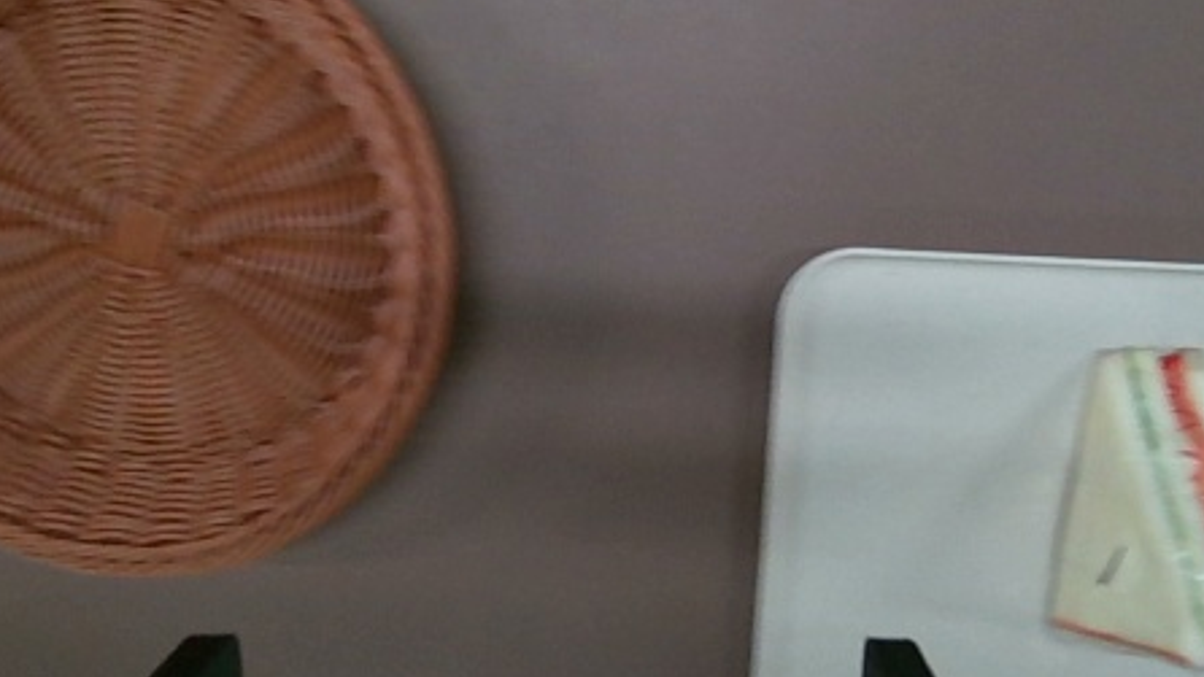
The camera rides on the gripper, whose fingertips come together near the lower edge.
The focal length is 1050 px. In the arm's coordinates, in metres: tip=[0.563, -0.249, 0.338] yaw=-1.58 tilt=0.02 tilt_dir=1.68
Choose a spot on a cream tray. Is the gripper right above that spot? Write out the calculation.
Cream tray: at (903, 465)
Spot straight below the gripper: (620, 306)
Error right in the picture: about 0.135 m
Error up in the picture: about -0.079 m
Picture right, in the arm's axes = (cos(yaw), sin(yaw)) = (cos(-1.58), sin(-1.58)) = (-0.009, -1.000)
Picture up, in the arm's axes = (-sin(yaw), cos(yaw)) = (1.000, -0.009)
Move = error right * picture right + error up * picture up = 0.135 * (-0.009, -1.000) + (-0.079) * (1.000, -0.009) = (-0.080, -0.134) m
New position = tip + move = (0.563, -0.249) + (-0.080, -0.134) = (0.483, -0.383) m
Distance to move = sqrt((-0.080)^2 + (-0.134)^2) = 0.156 m
Lined up (within 0.02 m)? 0.156 >= 0.02, so no
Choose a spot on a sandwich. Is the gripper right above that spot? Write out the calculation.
Sandwich: at (1170, 511)
Spot straight below the gripper: (620, 306)
Error right in the picture: about 0.265 m
Error up in the picture: about -0.103 m
Picture right, in the arm's axes = (cos(yaw), sin(yaw)) = (cos(-1.58), sin(-1.58)) = (-0.009, -1.000)
Picture up, in the arm's axes = (-sin(yaw), cos(yaw)) = (1.000, -0.009)
Move = error right * picture right + error up * picture up = 0.265 * (-0.009, -1.000) + (-0.103) * (1.000, -0.009) = (-0.105, -0.264) m
New position = tip + move = (0.563, -0.249) + (-0.105, -0.264) = (0.458, -0.513) m
Distance to move = sqrt((-0.105)^2 + (-0.264)^2) = 0.284 m
Lined up (within 0.02 m)? 0.284 >= 0.02, so no
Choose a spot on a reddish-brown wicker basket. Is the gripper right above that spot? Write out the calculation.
Reddish-brown wicker basket: at (106, 219)
Spot straight below the gripper: (620, 306)
Error right in the picture: about -0.232 m
Error up in the picture: about 0.045 m
Picture right, in the arm's axes = (cos(yaw), sin(yaw)) = (cos(-1.58), sin(-1.58)) = (-0.009, -1.000)
Picture up, in the arm's axes = (-sin(yaw), cos(yaw)) = (1.000, -0.009)
Move = error right * picture right + error up * picture up = -0.232 * (-0.009, -1.000) + 0.045 * (1.000, -0.009) = (0.047, 0.232) m
New position = tip + move = (0.563, -0.249) + (0.047, 0.232) = (0.610, -0.017) m
Distance to move = sqrt(0.047^2 + 0.232^2) = 0.237 m
Lined up (within 0.02 m)? 0.237 >= 0.02, so no
